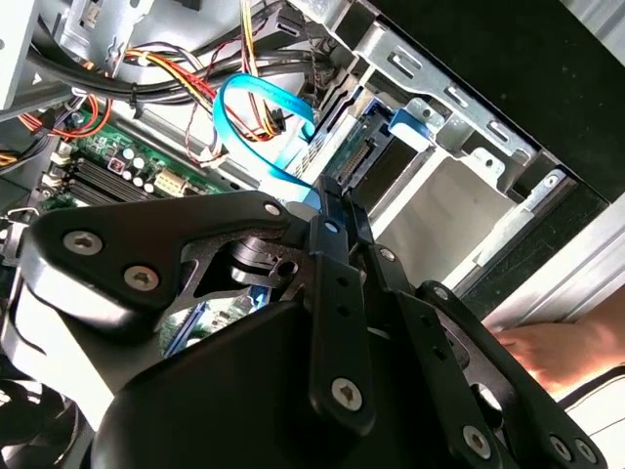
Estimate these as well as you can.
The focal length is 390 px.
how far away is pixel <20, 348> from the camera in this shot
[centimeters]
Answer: Its depth is about 7.8 cm.
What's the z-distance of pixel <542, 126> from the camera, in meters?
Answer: Roughly 0.139 m from the viewpoint.
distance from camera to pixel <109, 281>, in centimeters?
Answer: Its depth is about 6.7 cm.
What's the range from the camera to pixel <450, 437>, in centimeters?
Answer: Maybe 6.5 cm.
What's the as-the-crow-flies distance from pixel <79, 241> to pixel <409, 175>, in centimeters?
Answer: Somewhere around 13.2 cm.
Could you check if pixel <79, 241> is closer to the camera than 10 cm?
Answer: Yes.
